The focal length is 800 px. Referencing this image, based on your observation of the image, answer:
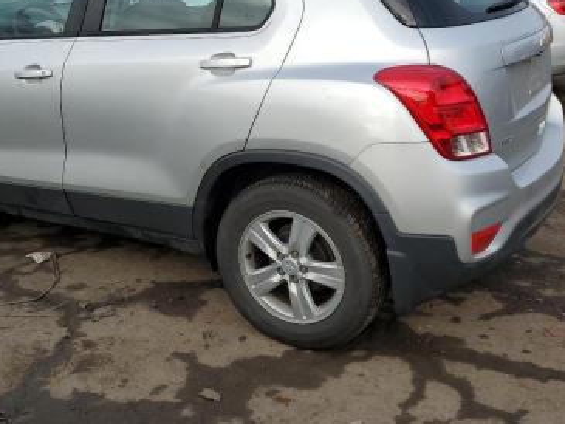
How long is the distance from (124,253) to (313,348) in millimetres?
1425

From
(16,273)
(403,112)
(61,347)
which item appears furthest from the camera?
(16,273)

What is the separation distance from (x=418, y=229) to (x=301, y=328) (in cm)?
69

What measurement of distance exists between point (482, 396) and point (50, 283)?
2.13 m

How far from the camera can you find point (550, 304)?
3869 millimetres

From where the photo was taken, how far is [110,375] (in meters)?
3.22

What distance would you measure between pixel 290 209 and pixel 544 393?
1166 millimetres

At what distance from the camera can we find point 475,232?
9.93 feet

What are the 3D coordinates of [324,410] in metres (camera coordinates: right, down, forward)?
(0.15, 0.73, 3.04)

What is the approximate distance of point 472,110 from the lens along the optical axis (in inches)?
117

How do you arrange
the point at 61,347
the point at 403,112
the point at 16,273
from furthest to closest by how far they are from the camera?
the point at 16,273 → the point at 61,347 → the point at 403,112

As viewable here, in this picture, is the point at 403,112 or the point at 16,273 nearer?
the point at 403,112

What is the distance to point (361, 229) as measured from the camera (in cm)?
313

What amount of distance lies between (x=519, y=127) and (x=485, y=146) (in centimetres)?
34

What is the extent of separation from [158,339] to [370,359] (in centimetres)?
91

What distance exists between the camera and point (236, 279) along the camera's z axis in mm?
3459

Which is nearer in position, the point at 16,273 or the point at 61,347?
the point at 61,347

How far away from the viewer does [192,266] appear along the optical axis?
13.8ft

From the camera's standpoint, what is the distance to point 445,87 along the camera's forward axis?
2916 millimetres

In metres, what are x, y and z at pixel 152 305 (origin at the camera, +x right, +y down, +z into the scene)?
(-0.62, 0.45, 3.81)

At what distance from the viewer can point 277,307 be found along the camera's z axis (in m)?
3.43

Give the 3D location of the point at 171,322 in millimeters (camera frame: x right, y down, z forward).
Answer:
(-508, 503, 3658)

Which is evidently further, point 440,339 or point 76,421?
point 440,339
